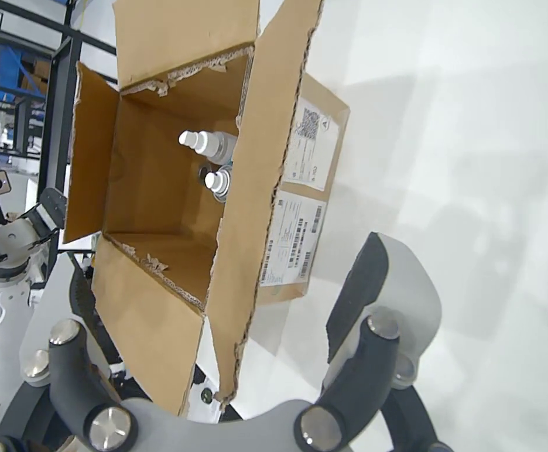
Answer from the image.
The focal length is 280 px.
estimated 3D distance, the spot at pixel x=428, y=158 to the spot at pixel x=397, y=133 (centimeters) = 4.1
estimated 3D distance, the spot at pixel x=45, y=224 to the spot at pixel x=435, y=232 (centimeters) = 46.4
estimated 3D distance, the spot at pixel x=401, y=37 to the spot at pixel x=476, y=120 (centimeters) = 11.7
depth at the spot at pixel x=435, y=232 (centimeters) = 28.2
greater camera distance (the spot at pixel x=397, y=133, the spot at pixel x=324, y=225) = spot at pixel x=324, y=225
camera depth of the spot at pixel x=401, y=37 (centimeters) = 29.9
